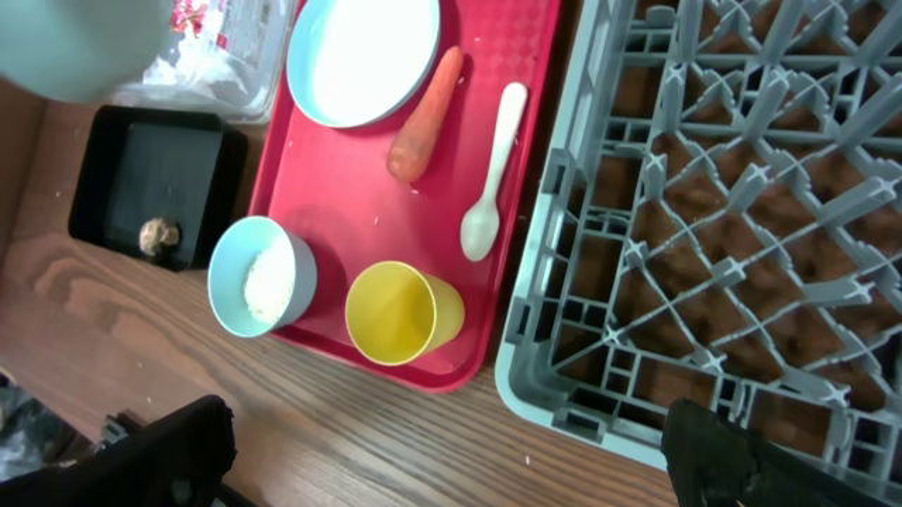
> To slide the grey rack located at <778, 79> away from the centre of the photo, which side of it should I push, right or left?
left
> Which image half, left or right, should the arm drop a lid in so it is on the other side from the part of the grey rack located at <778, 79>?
left
